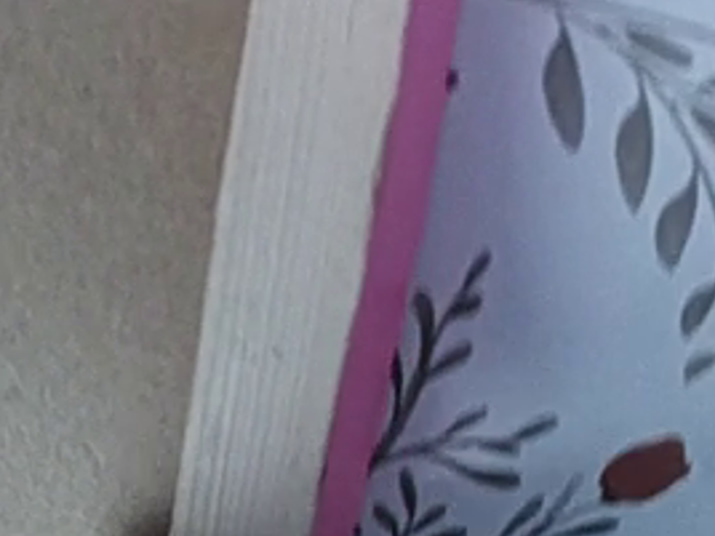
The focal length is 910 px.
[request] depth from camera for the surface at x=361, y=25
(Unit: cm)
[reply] Roughly 8.0 cm.
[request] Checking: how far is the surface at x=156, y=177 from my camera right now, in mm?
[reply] That's 93 mm.
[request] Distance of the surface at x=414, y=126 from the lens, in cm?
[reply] I'd say 8.5 cm.
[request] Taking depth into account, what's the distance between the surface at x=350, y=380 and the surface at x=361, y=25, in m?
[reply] ~0.034 m
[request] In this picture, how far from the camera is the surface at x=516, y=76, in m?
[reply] Roughly 0.089 m from the viewpoint.
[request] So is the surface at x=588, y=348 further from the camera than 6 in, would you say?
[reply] Nope
